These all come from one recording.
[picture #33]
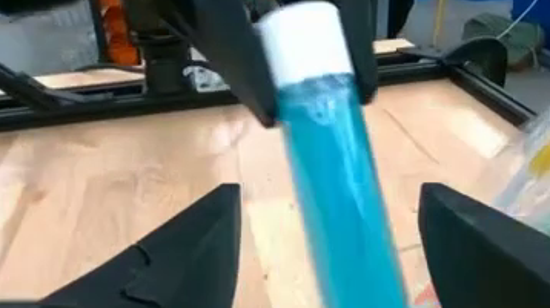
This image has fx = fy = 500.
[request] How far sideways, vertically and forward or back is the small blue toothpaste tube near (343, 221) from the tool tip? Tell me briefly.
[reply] 0.3cm right, 0.7cm down and 0.2cm forward to get there.
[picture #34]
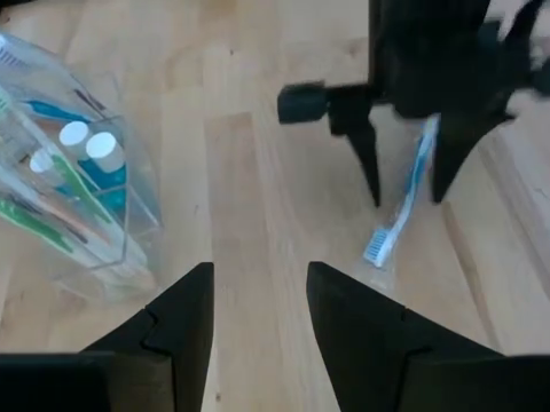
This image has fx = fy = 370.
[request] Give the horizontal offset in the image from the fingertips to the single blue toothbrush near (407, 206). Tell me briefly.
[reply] My estimate is 13.6cm right.
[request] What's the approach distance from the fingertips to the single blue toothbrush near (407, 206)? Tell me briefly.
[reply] That'd be 18.2cm.
